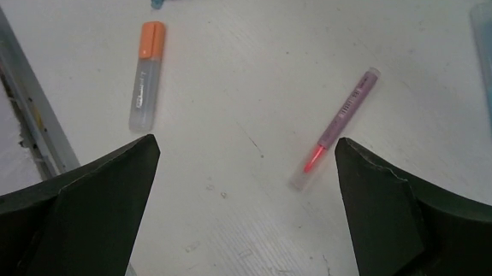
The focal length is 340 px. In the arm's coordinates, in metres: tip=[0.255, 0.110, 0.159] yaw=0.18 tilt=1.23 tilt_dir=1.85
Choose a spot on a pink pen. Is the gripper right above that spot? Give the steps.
Pink pen: at (365, 85)
Going straight down, the gripper lands at: (296, 182)
Offset right in the picture: about 0.063 m
Offset up in the picture: about 0.078 m
Picture right, in the arm's axes = (cos(yaw), sin(yaw)) = (cos(0.18), sin(0.18)) = (0.984, 0.179)
Picture up, in the arm's axes = (-sin(yaw), cos(yaw)) = (-0.179, 0.984)
Move = offset right * picture right + offset up * picture up = 0.063 * (0.984, 0.179) + 0.078 * (-0.179, 0.984) = (0.048, 0.088) m
New position = tip + move = (0.255, 0.110) + (0.048, 0.088) = (0.303, 0.198) m
Length of the move = sqrt(0.048^2 + 0.088^2) = 0.100 m
Lined up (within 0.02 m)? 0.100 >= 0.02, so no
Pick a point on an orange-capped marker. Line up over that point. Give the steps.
Orange-capped marker: at (152, 38)
Going straight down, the gripper lands at: (296, 182)
Offset right in the picture: about -0.142 m
Offset up in the picture: about 0.147 m
Picture right, in the arm's axes = (cos(yaw), sin(yaw)) = (cos(0.18), sin(0.18)) = (0.984, 0.179)
Picture up, in the arm's axes = (-sin(yaw), cos(yaw)) = (-0.179, 0.984)
Move = offset right * picture right + offset up * picture up = -0.142 * (0.984, 0.179) + 0.147 * (-0.179, 0.984) = (-0.166, 0.119) m
New position = tip + move = (0.255, 0.110) + (-0.166, 0.119) = (0.089, 0.229) m
Length of the move = sqrt((-0.166)^2 + 0.119^2) = 0.204 m
Lined up already (within 0.02 m)? 0.204 >= 0.02, so no
